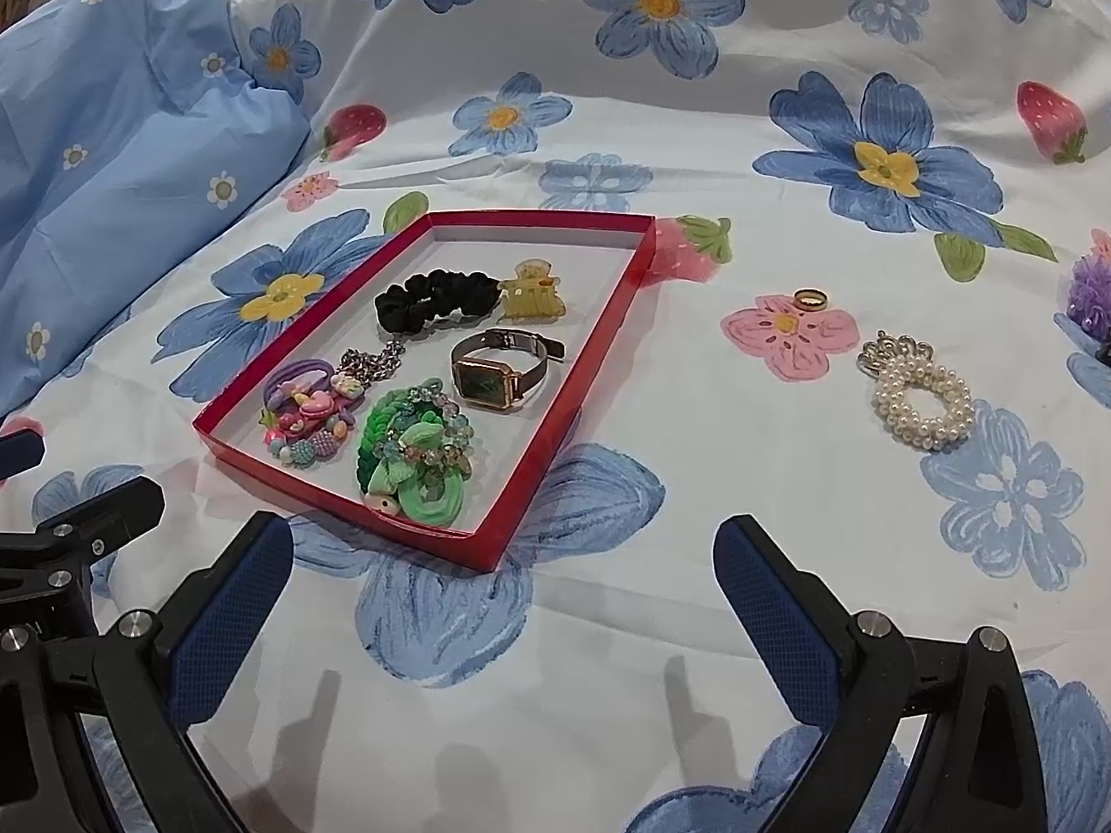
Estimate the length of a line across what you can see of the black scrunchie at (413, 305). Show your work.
True size ≈ 8.6 cm
Edge pixels: (377, 314), (498, 283)
Size in the image = √((498 - 377)² + (314 - 283)²) = 125 px
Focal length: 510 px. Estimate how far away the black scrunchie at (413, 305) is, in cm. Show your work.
Depth = focal length · true size / size in the image = 510 · 8.6 / 125 = 35.1 cm
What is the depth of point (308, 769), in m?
0.119
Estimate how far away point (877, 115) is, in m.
0.378
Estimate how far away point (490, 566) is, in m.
0.182
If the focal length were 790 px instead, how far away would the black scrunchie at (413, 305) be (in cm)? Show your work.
Depth = focal length · true size / size in the image = 790 · 8.6 / 125 = 54.4 cm
